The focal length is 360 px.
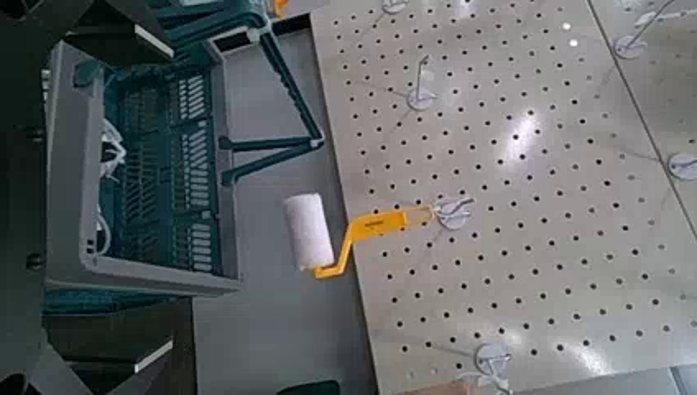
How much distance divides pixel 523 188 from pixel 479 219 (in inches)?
2.75

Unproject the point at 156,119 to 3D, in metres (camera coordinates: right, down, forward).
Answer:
(-0.243, -0.102, 0.445)

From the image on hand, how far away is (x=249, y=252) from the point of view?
530mm

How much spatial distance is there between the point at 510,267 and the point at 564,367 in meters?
0.122

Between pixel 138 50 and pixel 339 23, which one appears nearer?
pixel 138 50

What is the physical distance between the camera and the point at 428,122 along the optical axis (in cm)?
49.5

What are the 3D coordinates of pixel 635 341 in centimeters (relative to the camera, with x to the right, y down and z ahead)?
(31.7, 15.8, 39.2)

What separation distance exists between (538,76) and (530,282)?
0.279m

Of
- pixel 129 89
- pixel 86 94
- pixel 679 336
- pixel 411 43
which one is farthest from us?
pixel 411 43

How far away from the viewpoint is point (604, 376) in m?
0.402

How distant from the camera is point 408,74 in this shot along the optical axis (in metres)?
0.519

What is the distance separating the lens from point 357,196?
0.486 m

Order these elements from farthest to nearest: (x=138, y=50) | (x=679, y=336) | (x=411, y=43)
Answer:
(x=411, y=43) > (x=679, y=336) > (x=138, y=50)

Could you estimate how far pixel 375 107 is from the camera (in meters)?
0.515

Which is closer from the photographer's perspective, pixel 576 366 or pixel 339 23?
pixel 576 366

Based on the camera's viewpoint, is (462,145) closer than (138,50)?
No

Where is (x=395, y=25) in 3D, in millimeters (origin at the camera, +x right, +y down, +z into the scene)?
(70, -269, 545)

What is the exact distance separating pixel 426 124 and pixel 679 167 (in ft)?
1.010

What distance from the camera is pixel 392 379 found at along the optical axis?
42.1cm

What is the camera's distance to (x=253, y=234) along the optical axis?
53.5cm

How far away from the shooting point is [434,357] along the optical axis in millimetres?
419

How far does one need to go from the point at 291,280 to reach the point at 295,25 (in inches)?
16.62

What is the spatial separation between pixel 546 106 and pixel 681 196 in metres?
0.187
